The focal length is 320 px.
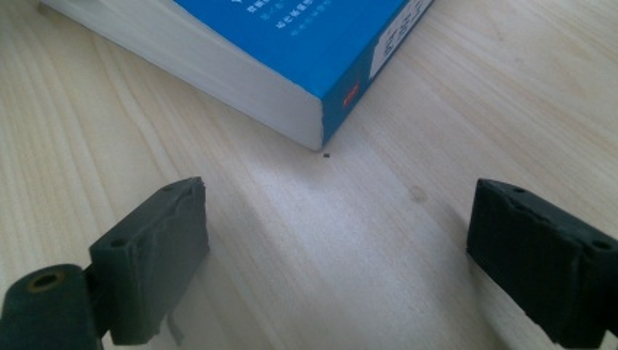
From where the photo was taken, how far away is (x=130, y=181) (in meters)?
0.113

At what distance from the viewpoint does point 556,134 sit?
120mm

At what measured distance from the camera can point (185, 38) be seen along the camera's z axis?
0.362ft

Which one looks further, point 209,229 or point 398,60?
point 398,60

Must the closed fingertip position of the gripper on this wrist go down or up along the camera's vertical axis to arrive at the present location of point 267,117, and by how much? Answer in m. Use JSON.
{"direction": "up", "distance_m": 0.030}

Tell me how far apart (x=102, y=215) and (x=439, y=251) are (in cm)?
11.2

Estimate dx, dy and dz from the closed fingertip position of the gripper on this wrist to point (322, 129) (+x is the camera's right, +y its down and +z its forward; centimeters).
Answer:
(-0.4, -2.4, -0.7)

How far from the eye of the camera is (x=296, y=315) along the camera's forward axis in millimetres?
91

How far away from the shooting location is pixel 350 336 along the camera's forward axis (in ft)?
0.289

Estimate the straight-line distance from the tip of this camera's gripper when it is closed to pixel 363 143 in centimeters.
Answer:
2.4

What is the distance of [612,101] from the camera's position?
12.8cm

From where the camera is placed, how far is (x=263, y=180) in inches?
4.42

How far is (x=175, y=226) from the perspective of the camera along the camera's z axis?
7.2 cm

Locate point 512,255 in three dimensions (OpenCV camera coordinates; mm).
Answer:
(47, 19, 73)

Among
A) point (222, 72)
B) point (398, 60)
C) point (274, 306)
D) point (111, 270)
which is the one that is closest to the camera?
point (111, 270)

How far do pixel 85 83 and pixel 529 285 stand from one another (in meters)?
0.172

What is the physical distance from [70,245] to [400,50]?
149mm

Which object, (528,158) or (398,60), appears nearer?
(528,158)

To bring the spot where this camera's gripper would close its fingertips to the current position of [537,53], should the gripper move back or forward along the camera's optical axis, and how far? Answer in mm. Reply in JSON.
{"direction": "forward", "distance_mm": 29}

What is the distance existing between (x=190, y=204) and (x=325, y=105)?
4.9cm

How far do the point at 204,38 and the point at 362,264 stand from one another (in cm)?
8.9

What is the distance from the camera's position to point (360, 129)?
0.122 meters

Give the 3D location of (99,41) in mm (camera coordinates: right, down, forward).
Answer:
(-99, -64, 149)

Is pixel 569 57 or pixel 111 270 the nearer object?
pixel 111 270

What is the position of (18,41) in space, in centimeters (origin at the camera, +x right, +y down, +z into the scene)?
(-13.7, -6.3, 14.9)

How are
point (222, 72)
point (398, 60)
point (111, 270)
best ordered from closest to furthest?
point (111, 270)
point (222, 72)
point (398, 60)

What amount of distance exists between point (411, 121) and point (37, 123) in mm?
149
